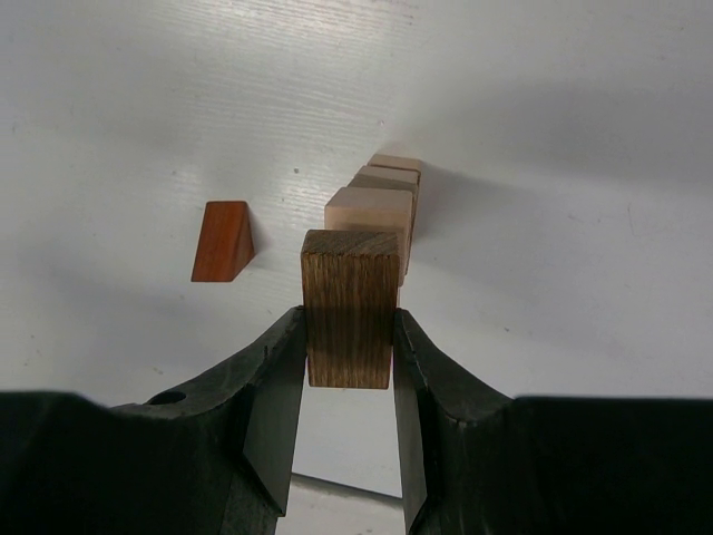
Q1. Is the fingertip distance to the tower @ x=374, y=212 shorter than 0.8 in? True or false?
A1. false

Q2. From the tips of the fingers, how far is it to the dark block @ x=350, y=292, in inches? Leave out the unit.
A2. 0.5

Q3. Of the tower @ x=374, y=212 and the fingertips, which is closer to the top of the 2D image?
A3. the tower @ x=374, y=212

